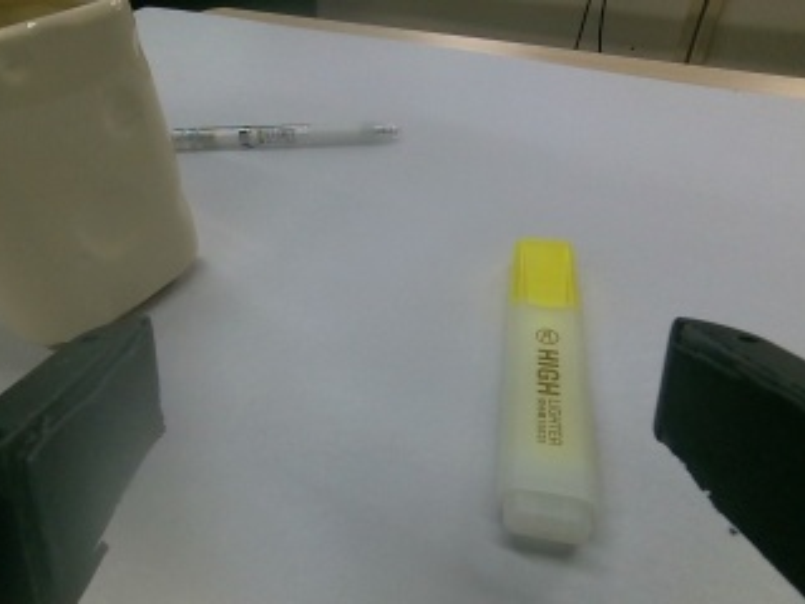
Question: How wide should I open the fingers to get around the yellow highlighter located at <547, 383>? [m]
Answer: 0.024 meters

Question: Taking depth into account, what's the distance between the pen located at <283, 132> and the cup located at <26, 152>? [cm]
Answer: 17.8 centimeters

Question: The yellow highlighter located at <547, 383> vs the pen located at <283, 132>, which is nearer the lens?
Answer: the yellow highlighter

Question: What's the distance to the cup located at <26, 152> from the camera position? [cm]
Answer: 15.9 centimeters

